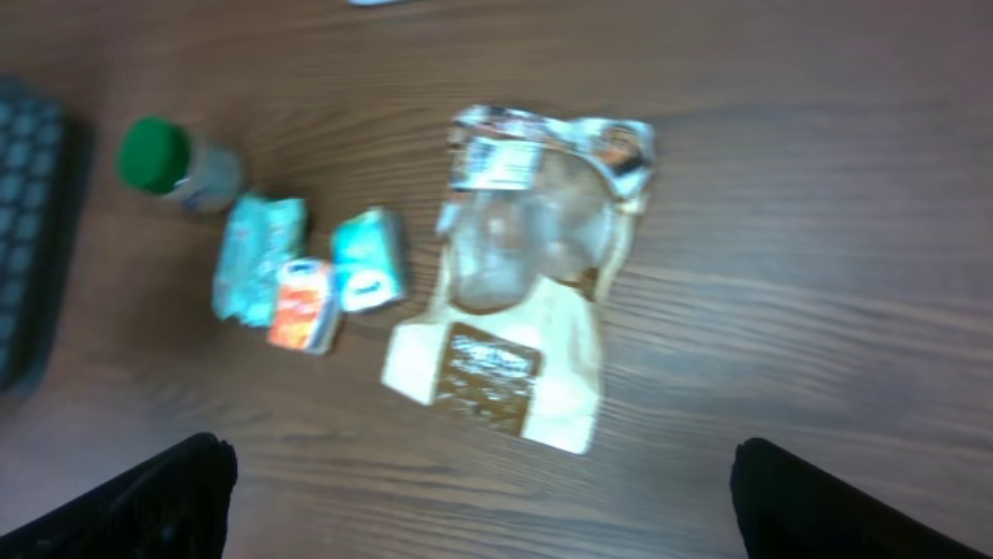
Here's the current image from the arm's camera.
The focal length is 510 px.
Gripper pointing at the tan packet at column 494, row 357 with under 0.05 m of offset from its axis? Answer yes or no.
No.

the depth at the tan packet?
0.333 m.

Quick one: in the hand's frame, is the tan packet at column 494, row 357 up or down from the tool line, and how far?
Down: 0.115 m.

